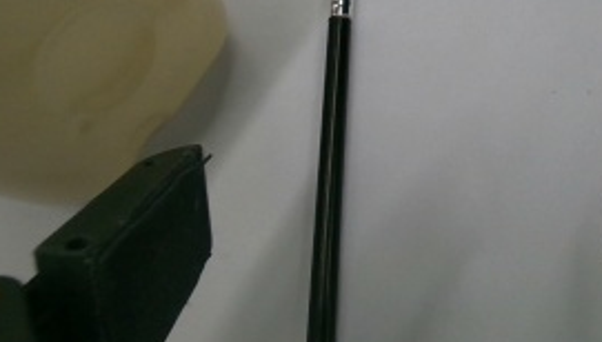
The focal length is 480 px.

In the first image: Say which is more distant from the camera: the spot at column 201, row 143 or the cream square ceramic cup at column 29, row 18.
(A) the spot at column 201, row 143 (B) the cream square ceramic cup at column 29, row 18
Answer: (A)
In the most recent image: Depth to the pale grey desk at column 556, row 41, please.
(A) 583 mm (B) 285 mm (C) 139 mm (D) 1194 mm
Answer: (C)
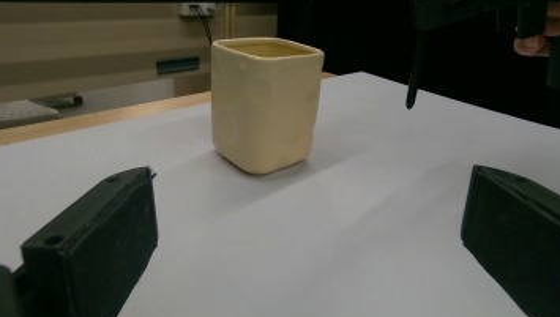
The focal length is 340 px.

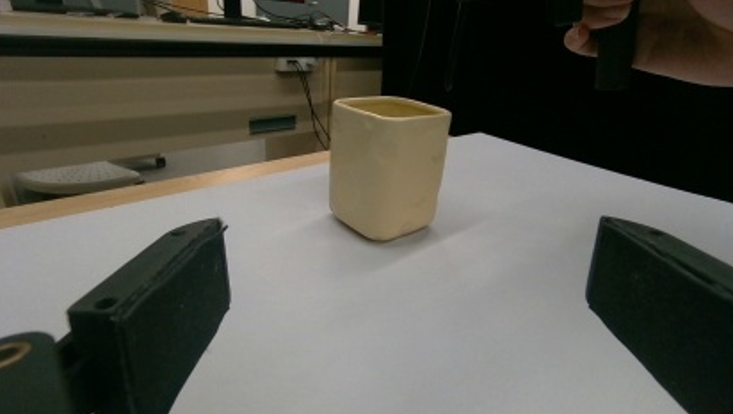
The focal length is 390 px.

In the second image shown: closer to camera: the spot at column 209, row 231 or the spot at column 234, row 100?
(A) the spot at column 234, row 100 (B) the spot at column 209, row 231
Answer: (B)
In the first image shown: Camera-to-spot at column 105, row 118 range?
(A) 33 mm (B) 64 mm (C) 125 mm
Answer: (C)
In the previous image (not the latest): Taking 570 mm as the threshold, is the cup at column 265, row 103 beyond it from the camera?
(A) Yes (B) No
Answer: (B)
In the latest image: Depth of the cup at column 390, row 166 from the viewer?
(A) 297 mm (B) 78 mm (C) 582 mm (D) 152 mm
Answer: (A)
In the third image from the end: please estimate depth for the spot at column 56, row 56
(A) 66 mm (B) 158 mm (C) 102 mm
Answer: (C)
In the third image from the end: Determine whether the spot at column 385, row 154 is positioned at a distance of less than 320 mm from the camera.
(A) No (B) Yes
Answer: (B)
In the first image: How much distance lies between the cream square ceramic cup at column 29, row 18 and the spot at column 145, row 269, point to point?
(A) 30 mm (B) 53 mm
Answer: (B)
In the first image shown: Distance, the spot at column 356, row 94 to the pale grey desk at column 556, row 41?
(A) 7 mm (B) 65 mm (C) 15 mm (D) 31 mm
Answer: (B)
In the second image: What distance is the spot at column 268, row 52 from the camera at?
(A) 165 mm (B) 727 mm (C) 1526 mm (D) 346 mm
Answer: (D)
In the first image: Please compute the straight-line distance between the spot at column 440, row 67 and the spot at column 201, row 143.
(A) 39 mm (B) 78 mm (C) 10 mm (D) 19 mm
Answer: (B)
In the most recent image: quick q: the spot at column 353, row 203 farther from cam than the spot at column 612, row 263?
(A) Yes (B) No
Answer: (A)
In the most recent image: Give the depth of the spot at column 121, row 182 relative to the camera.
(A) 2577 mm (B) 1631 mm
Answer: (B)
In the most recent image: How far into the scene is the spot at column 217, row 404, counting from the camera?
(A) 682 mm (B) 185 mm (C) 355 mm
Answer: (B)
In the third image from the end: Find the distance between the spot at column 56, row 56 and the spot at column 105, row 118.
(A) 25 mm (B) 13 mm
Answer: (A)
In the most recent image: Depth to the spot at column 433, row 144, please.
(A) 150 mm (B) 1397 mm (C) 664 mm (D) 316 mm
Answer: (D)
